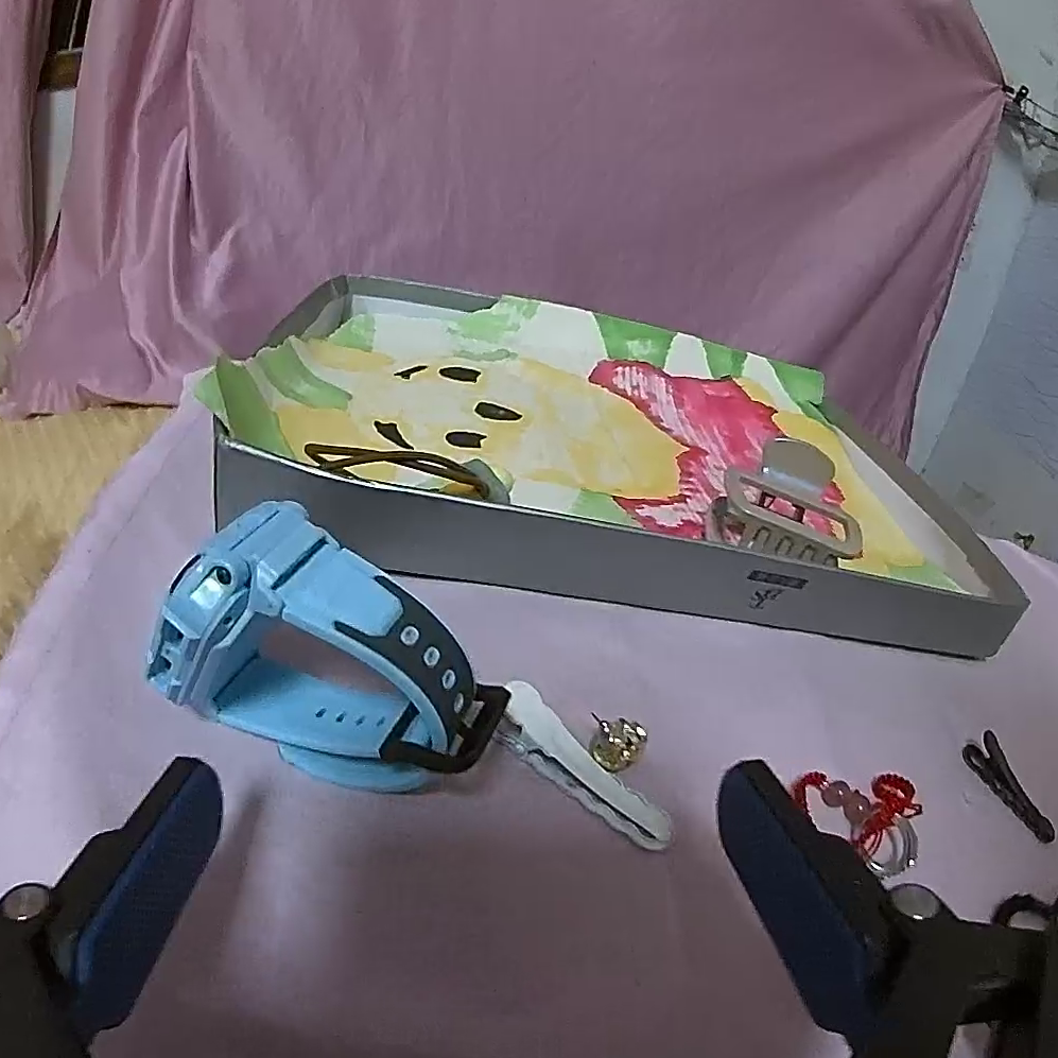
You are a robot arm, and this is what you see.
Query: Looking at the blue watch, how wide is it?
A: 4.2cm B: 2.6cm C: 6.6cm D: 10.4cm
Result: C
Query: Depth estimate for the blue watch, please.
A: 12.0cm B: 7.1cm C: 20.1cm
Result: A
